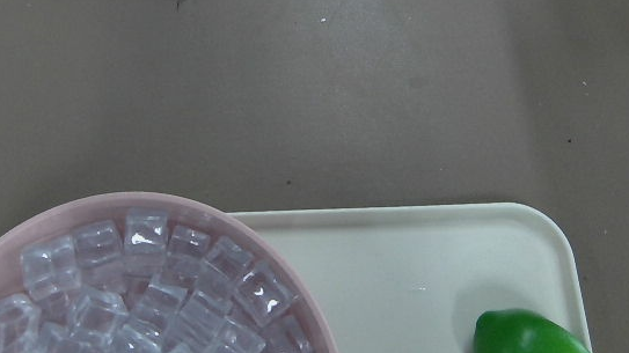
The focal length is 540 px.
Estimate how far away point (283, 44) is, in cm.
38.9
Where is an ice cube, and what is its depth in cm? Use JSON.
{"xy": [146, 230], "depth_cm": 26.3}
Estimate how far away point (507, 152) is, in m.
0.352
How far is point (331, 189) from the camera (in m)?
0.352
